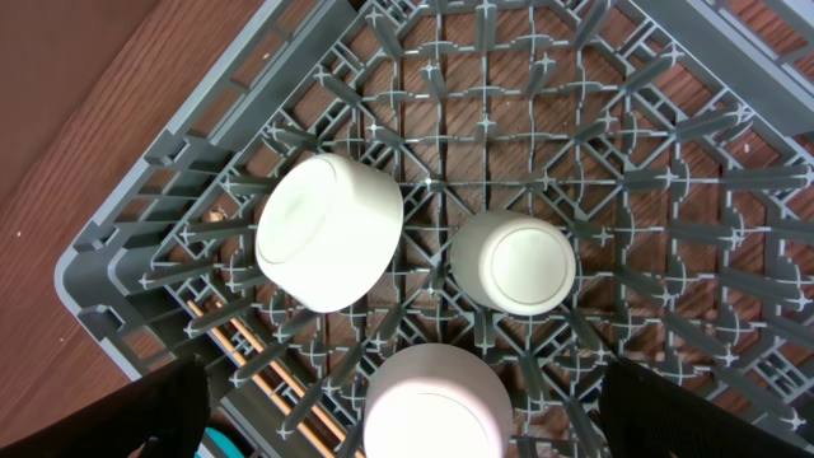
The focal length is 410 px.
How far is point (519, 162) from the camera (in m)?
0.353
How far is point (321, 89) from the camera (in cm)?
37.1
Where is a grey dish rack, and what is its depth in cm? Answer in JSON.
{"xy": [162, 284], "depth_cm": 37.0}
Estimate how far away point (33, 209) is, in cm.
44.6
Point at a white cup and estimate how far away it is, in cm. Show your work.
Location: (328, 228)
Edge pixels: (295, 297), (361, 165)
Size in the image = sqrt((361 - 295)**2 + (297 - 165)**2) = 148 px
Physical size ~ 10.0 cm
Depth = focal length * physical size / size in the image = 410 * 10.0 / 148 = 27.7 cm
